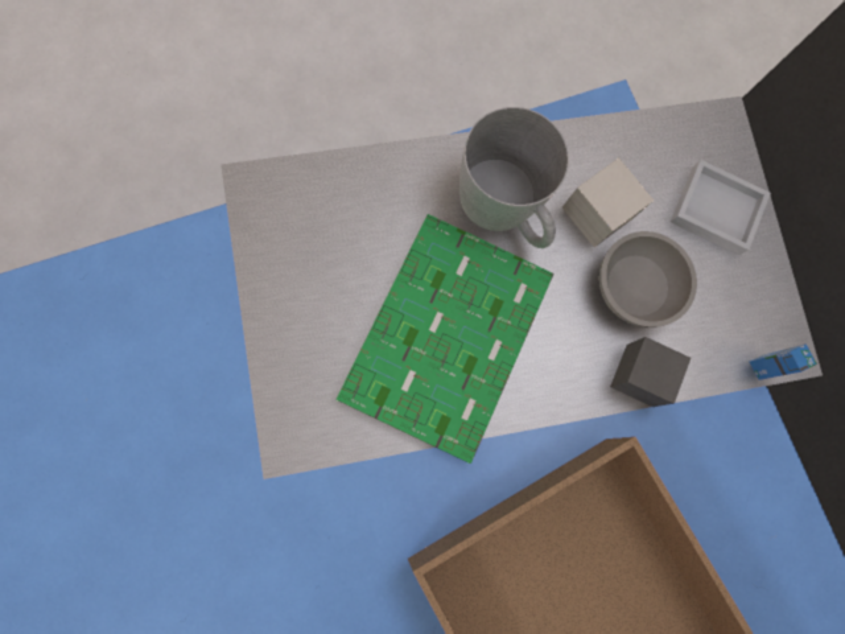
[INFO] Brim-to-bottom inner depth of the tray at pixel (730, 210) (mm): 12 millimeters
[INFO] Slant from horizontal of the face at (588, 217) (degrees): 90°
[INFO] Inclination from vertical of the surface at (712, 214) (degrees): 90°
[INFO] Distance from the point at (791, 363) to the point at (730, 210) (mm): 159 millimeters
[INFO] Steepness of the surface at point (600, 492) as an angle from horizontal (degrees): 0°
